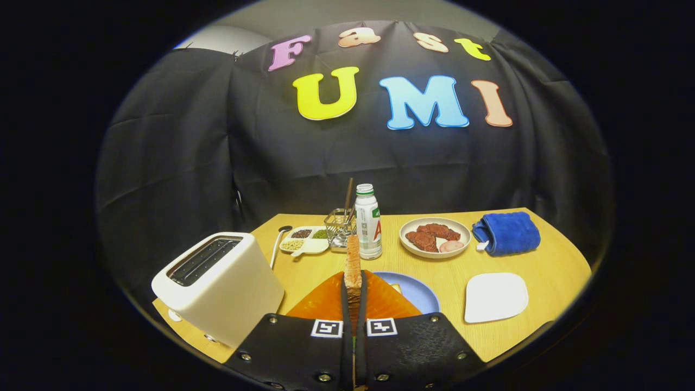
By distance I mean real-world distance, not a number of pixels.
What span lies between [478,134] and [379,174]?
19.81 inches

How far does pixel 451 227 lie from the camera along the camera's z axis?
1.554 ft

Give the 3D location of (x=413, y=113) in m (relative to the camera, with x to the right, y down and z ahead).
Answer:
(0.253, -0.407, 0.614)

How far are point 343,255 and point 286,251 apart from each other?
0.541 ft

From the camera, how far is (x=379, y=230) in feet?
1.31

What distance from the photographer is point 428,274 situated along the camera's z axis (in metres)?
0.32

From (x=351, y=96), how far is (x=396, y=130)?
269 mm

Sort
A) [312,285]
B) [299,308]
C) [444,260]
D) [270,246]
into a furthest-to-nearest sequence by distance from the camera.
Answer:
[270,246] > [444,260] > [312,285] > [299,308]

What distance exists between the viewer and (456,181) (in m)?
0.65

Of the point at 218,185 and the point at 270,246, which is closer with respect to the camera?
the point at 270,246

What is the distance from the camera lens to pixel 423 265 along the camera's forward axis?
1.150ft

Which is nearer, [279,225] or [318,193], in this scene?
[279,225]

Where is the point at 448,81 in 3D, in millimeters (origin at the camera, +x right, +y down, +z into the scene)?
(430, -603, 507)

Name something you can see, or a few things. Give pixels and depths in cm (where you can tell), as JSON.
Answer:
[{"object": "folded blue towel", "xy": [507, 232]}, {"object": "white bottle", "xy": [368, 222], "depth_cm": 38.3}, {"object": "white tray", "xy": [495, 297]}, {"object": "blue plate", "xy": [418, 293], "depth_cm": 24.9}, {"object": "spoon", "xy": [285, 229], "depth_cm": 61.4}, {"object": "white toaster", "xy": [220, 282], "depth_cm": 13.5}]

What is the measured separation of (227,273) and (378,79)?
0.89 metres

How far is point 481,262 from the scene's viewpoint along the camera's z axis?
11.98 inches

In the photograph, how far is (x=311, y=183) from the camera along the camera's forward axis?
0.76m

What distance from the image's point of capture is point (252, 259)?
0.702ft
